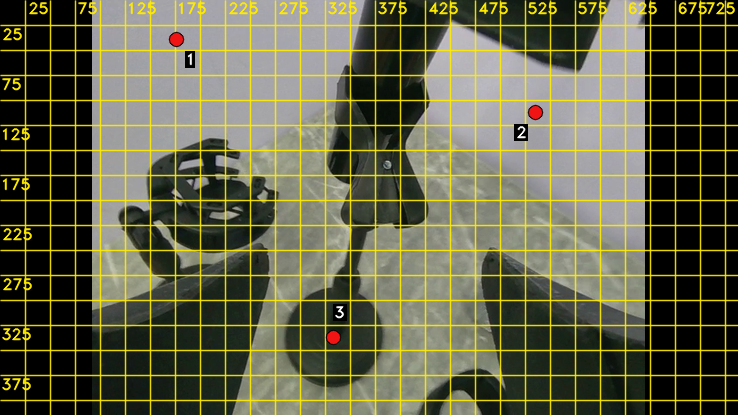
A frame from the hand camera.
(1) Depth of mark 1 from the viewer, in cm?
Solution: It's 40.2 centimetres away.
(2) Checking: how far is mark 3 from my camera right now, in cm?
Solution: The depth is 41.2 centimetres.
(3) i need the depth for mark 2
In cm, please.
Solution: I'd say 55.0 centimetres.
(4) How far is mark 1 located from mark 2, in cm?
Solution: Estimated: 48.0 centimetres.
